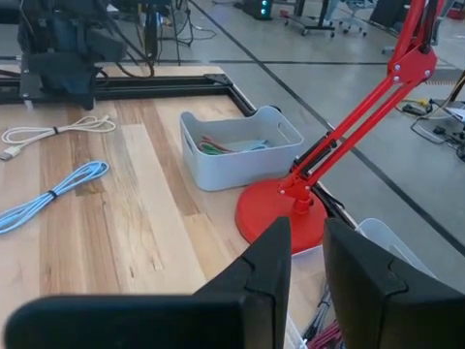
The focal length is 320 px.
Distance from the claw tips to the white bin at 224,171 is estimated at 41.3 cm.
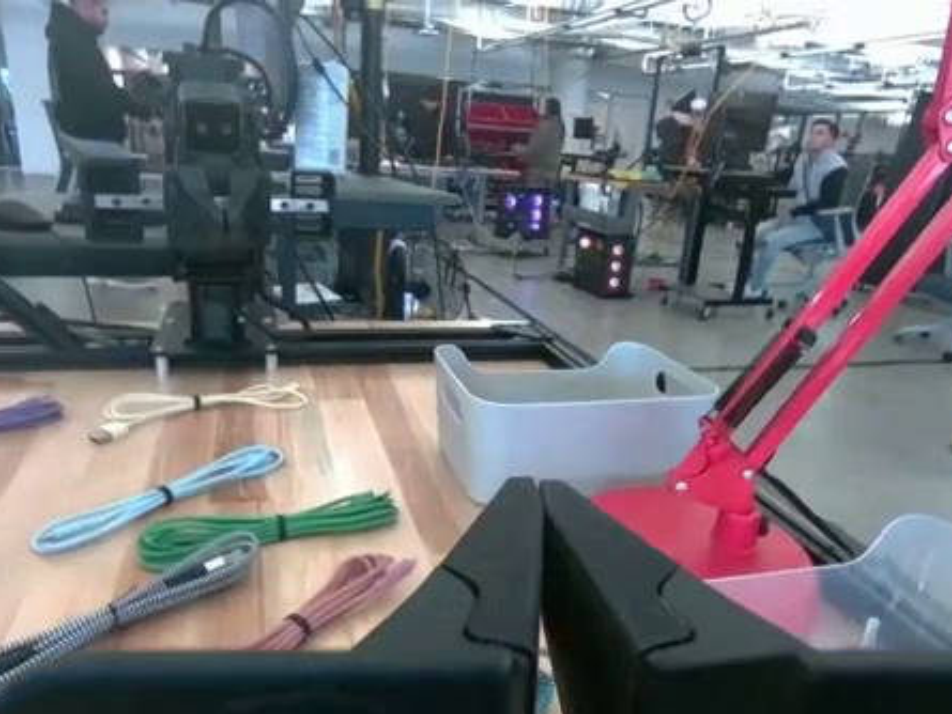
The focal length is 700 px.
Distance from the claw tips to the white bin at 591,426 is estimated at 37.1 cm.
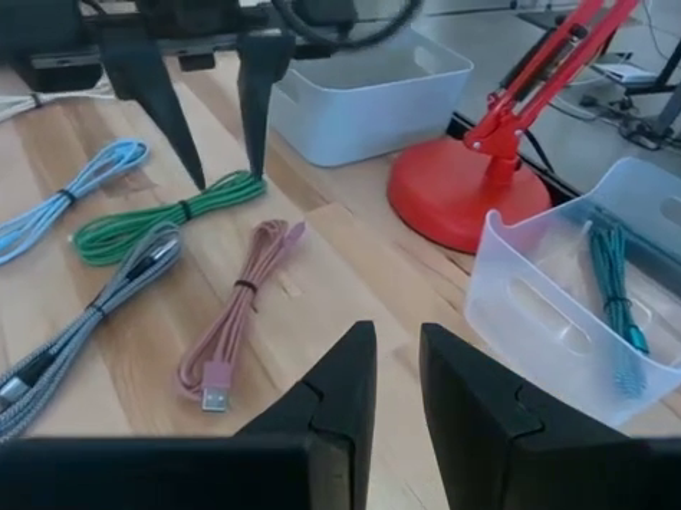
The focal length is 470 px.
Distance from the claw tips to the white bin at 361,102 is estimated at 33.3 cm.
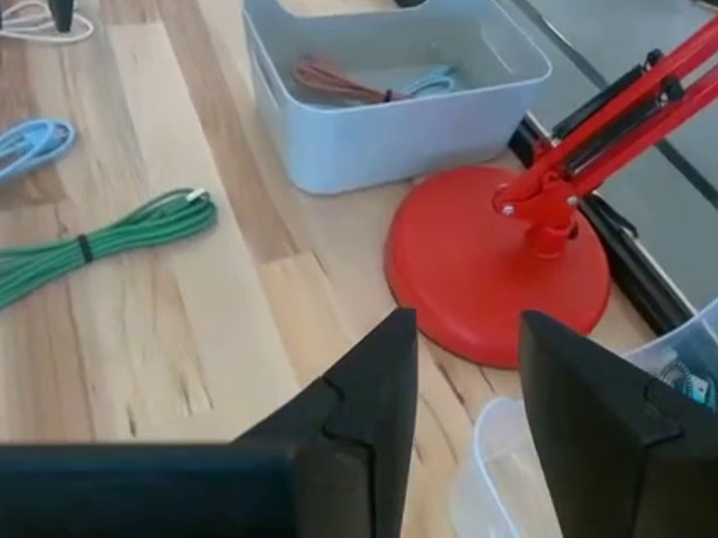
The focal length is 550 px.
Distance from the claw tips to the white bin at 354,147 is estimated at 25.7 cm.
